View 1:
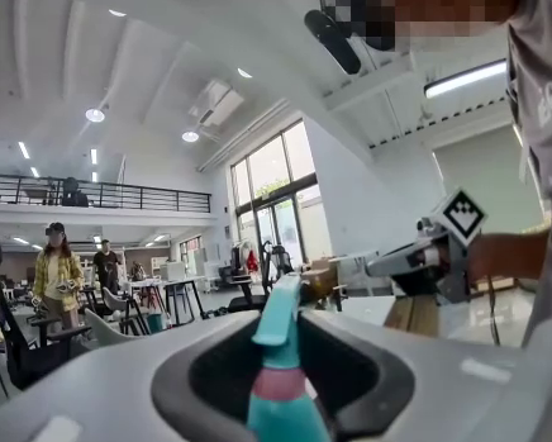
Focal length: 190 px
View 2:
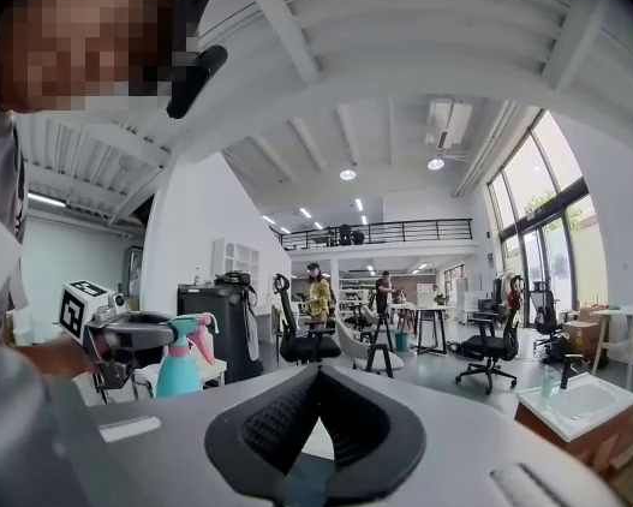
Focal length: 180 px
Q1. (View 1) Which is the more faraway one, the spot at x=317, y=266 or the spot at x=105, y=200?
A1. It would be the spot at x=105, y=200.

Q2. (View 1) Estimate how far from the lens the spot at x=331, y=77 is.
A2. That's 1.70 m.

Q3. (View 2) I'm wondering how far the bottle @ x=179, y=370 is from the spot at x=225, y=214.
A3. It comes to 3.54 m.

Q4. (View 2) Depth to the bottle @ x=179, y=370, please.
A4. Depth: 0.18 m.

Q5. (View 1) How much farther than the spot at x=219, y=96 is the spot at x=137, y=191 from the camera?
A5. By about 1.06 m.

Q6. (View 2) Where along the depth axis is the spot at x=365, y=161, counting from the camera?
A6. Somewhere near 6.53 m.

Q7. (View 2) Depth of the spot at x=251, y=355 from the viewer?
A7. It's about 1.67 m away.

